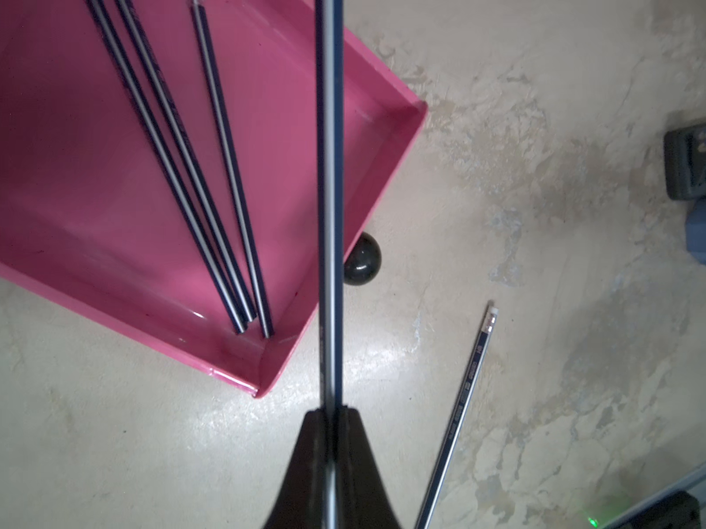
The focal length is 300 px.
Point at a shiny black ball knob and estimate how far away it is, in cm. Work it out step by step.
Pixel: (363, 261)
Endpoints: (351, 284), (376, 241)
Apparent size = √((376 - 351)² + (284 - 241)²) = 50 px
Physical size ≈ 2.6 cm
Distance from the camera = focal length × physical size / apparent size = 300 × 2.6 / 50 = 15.6 cm
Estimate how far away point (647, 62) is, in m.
0.24
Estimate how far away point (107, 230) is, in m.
0.16
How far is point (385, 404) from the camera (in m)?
0.21
